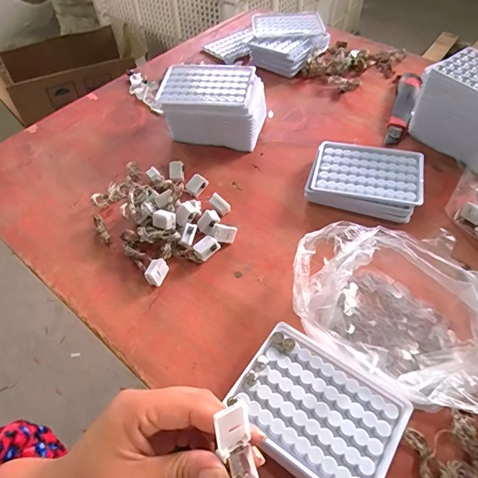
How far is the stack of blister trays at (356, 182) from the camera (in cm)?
49.1
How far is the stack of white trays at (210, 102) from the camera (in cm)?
56.3
